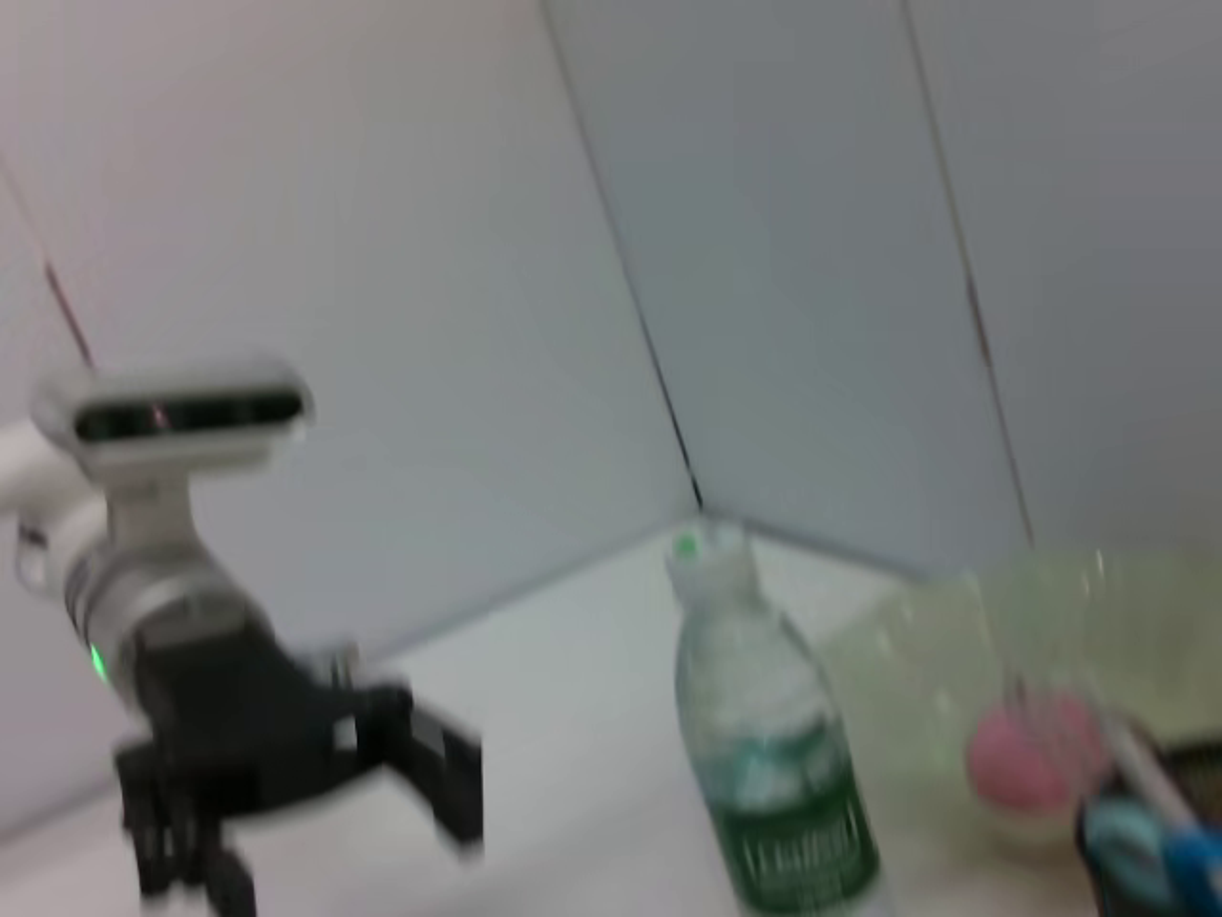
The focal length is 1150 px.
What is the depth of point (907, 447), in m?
0.696
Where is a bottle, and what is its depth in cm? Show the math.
Position in the image: (766, 744)
Edge pixels: (689, 751), (835, 709)
Size in pixels = √((835 - 689)² + (751 - 709)²) = 152 px
Actual size ≈ 5.5 cm
Distance from the camera = focal length · actual size / size in pixels = 1150 · 5.5 / 152 = 41.6 cm
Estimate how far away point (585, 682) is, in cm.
75.6
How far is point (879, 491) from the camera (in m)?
0.742
